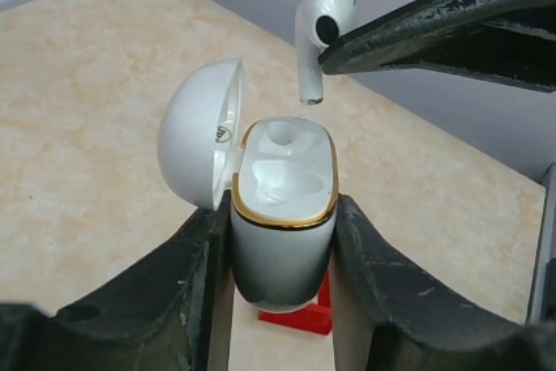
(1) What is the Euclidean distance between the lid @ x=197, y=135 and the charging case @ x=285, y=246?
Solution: I get 3 centimeters.
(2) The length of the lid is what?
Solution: Probably 3 centimeters.
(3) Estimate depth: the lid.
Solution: Roughly 12 centimeters from the viewpoint.
